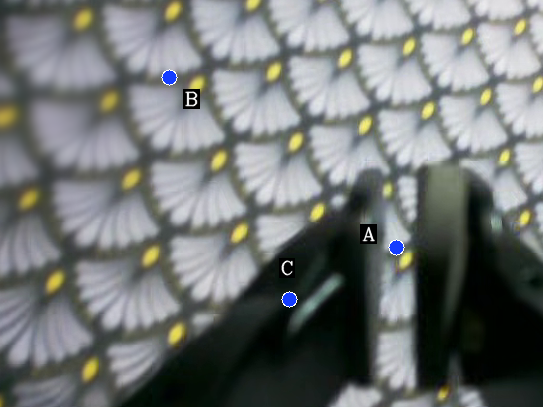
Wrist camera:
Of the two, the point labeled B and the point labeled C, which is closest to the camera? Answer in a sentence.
Depth-wise, of the point labeled B and the point labeled C, the nearer is the point labeled C.
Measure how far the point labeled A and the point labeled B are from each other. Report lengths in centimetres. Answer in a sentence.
The Euclidean distance from the point labeled A to the point labeled B measures 10.3 centimetres.
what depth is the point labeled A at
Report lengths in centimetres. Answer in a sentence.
The point labeled A sits 20.0 centimetres from the camera.
